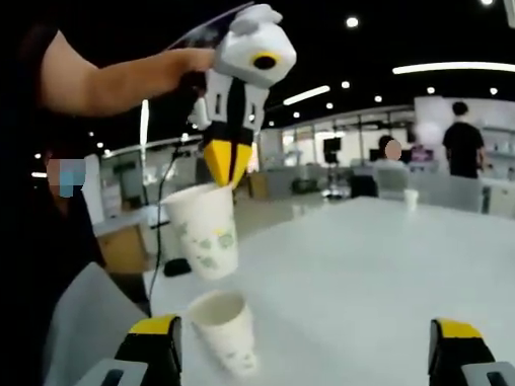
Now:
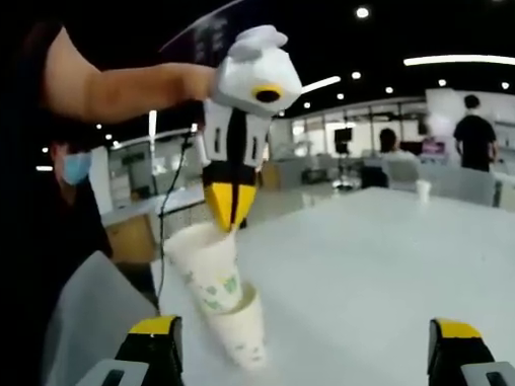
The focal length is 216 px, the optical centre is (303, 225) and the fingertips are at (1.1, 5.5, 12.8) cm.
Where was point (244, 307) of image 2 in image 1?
[235, 317]
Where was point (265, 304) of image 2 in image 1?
[255, 312]
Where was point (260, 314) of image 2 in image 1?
[250, 322]
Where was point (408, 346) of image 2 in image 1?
[400, 351]
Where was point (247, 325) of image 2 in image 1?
[238, 334]
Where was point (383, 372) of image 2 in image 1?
[376, 375]
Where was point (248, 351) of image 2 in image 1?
[240, 358]
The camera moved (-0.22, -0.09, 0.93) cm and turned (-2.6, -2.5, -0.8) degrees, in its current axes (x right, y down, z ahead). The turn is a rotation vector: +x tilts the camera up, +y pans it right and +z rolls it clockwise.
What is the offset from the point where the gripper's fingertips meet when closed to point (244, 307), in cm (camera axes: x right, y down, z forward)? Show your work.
In image 1: (235, 317)
Lens distortion: too large to triangulate
Depth by eye ~ 20.6 cm
Right of the camera ~ -6.1 cm
Down from the camera ~ 8.4 cm
Offset = (right, down, depth) - fingertips = (-6.1, 8.4, 20.6) - (1.1, 5.5, 12.8) = (-7.2, 2.9, 7.8) cm
Is that point where the fingertips would close? no
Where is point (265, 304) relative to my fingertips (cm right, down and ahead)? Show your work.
In image 1: (255, 312)
Lens distortion: small
Without the rotation = (255, 312) rotated by (2.6, 2.5, 0.8) degrees = (264, 300)
Disparity in y = 300 - 304 = -4 px, too small to triangulate
Depth by eye ~ 35.7 cm
Right of the camera ~ -6.8 cm
Down from the camera ~ 13.8 cm
Offset = (right, down, depth) - fingertips = (-6.8, 13.8, 35.7) - (1.1, 5.5, 12.8) = (-7.9, 8.3, 22.9) cm
Is that point where the fingertips would close? no
